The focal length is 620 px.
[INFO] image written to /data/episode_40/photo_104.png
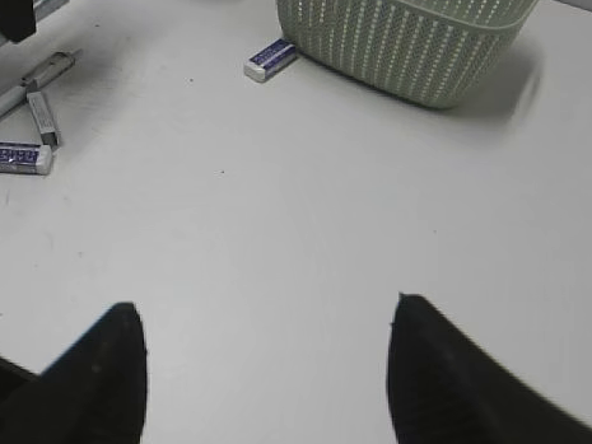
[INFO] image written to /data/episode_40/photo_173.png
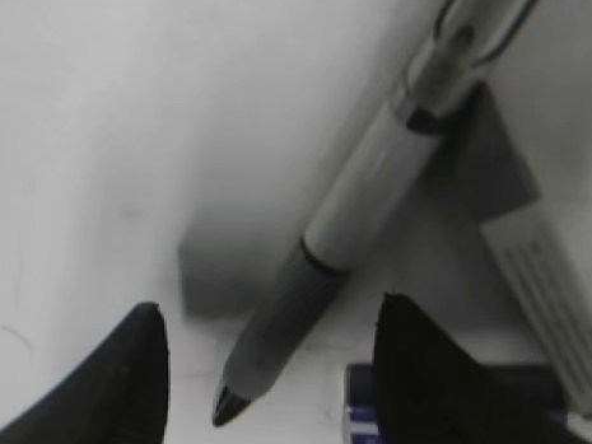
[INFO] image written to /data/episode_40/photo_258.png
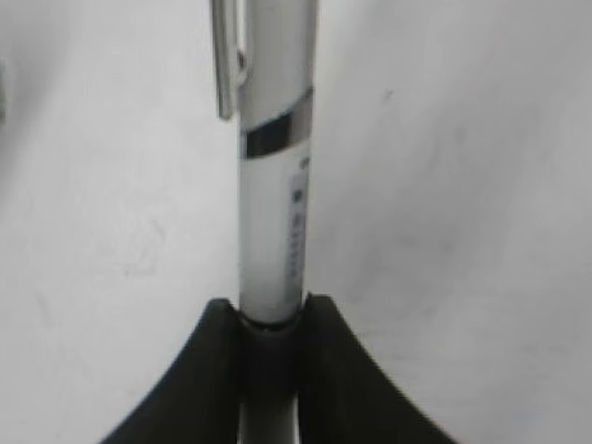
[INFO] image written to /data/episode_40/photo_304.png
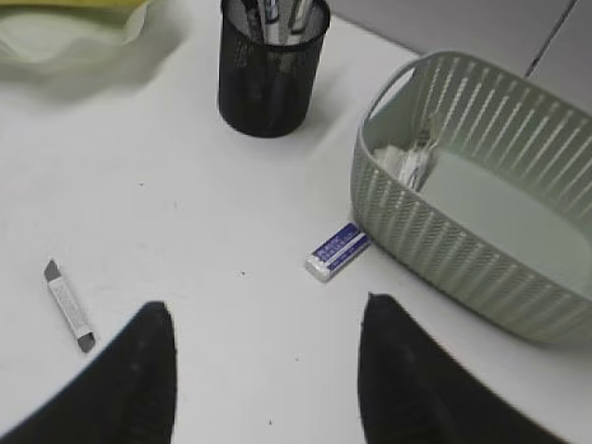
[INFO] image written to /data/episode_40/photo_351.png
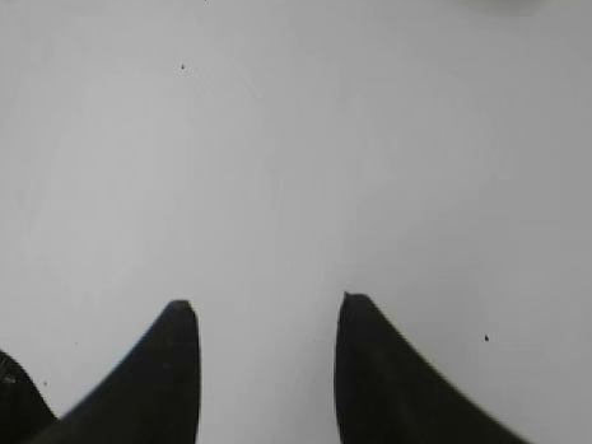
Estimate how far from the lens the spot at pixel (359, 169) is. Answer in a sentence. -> It's roughly 0.368 metres from the lens.
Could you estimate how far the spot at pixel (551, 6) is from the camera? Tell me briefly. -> Roughly 0.400 metres.
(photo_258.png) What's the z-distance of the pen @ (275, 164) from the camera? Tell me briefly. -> Somewhere near 0.101 metres.
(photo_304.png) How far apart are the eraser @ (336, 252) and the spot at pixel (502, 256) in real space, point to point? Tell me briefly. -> Estimated: 0.117 metres.
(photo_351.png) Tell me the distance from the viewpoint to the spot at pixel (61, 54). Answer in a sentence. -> That's 0.347 metres.
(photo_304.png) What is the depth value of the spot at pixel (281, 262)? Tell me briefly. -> Looks like 0.443 metres.
